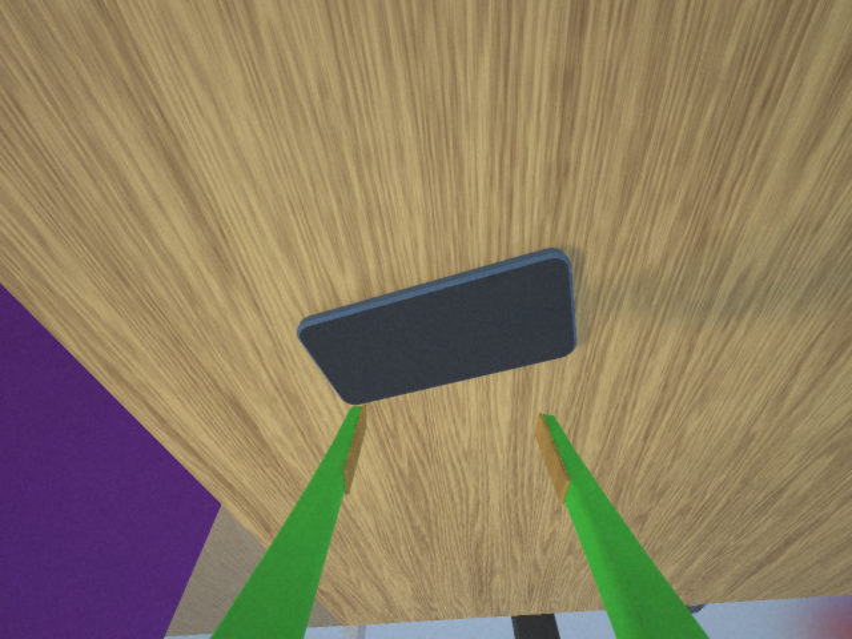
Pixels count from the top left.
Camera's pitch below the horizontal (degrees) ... 53
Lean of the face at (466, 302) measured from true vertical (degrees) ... 90
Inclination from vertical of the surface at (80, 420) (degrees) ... 0
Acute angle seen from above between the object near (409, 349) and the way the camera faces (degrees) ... 74
